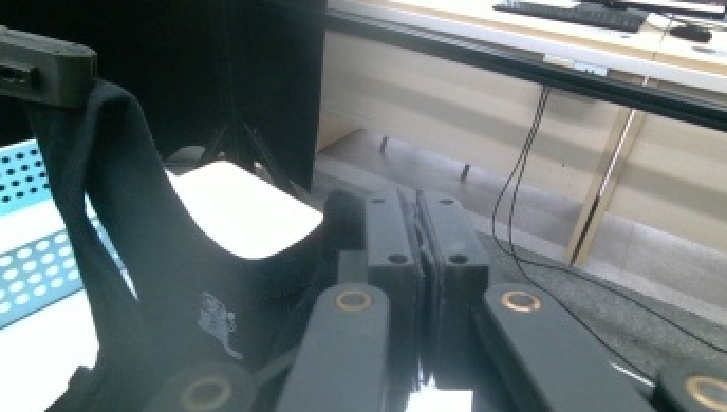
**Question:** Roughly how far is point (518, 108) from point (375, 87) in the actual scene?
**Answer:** 1.7 feet.

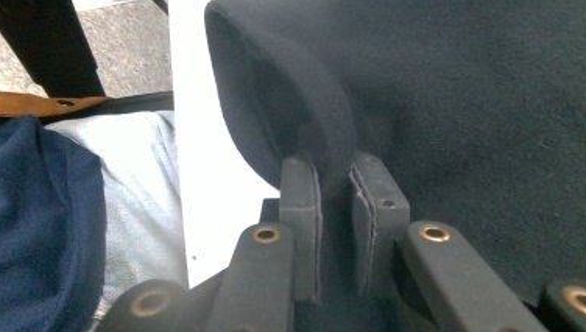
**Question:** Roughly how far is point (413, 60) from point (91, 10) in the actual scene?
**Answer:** 4.2 feet.

